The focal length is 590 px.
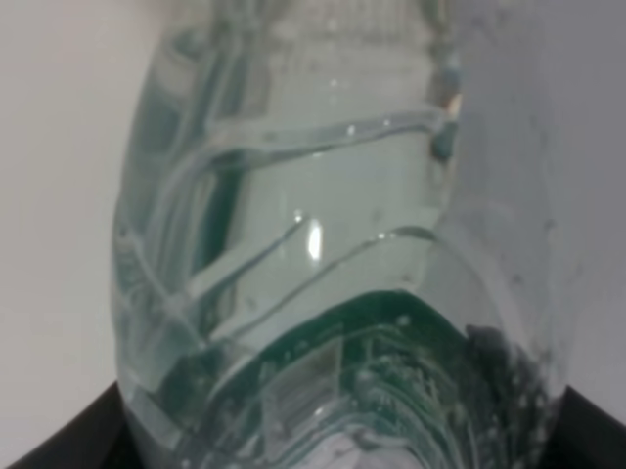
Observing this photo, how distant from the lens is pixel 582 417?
0.274 ft

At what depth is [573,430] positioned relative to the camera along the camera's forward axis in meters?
0.080

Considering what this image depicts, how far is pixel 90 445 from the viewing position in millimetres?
79

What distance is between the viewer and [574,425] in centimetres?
8.1

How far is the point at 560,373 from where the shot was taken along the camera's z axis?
0.985 feet

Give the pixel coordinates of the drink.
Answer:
[294,245]
